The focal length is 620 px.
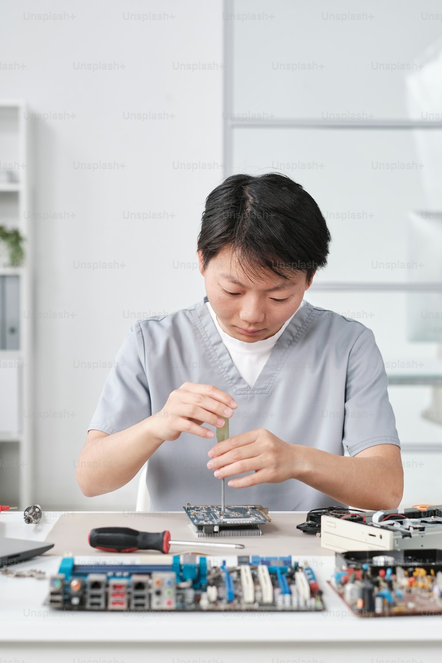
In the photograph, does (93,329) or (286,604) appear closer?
(286,604)

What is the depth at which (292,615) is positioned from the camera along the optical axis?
72 cm

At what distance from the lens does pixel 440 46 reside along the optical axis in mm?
2910

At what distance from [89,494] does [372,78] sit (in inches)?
93.2

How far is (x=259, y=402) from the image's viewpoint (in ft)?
4.85

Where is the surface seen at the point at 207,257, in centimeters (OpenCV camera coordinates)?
(-3, -16, 130)

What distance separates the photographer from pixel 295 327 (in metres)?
1.55

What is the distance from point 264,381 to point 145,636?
855mm

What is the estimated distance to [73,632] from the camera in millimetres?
684

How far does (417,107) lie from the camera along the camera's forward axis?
9.55 feet

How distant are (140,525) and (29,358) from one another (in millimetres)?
2342

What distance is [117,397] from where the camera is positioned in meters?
1.43

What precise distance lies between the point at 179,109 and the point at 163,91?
0.13m

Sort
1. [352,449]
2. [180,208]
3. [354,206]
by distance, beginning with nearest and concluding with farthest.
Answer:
[352,449]
[354,206]
[180,208]

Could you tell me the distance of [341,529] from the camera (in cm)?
96

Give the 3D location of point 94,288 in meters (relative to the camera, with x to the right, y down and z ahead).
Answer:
(-0.69, -0.24, 3.41)

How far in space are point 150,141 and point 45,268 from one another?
35.5 inches

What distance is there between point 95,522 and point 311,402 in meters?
0.59

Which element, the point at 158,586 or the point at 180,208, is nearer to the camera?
the point at 158,586

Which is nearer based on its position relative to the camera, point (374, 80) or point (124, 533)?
point (124, 533)

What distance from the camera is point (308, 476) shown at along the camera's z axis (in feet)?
3.85

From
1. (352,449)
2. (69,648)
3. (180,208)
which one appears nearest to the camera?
(69,648)

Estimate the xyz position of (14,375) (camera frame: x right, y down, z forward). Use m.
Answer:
(-1.06, 0.22, 3.20)
